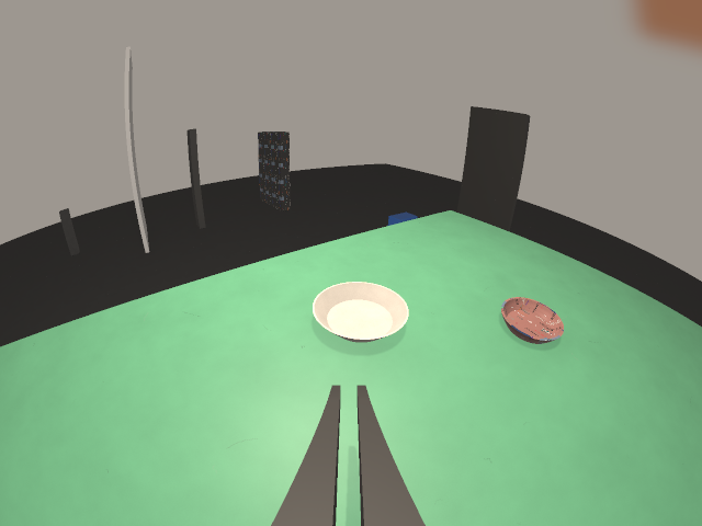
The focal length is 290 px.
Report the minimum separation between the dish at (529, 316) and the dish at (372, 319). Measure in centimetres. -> Approximately 11cm.
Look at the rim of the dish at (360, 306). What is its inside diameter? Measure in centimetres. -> Approximately 9cm.
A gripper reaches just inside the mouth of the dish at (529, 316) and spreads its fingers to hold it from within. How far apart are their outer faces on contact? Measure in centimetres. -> Approximately 8cm.
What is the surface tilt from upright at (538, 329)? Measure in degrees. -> Approximately 90 degrees.
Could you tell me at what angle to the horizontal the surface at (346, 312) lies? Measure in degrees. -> Approximately 0 degrees.
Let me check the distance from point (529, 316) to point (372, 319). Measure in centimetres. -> Approximately 20cm.
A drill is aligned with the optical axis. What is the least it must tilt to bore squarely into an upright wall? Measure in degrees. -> Approximately 28 degrees.
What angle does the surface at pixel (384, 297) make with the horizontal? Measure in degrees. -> Approximately 49 degrees.
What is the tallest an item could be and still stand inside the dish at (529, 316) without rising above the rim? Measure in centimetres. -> Approximately 1cm.
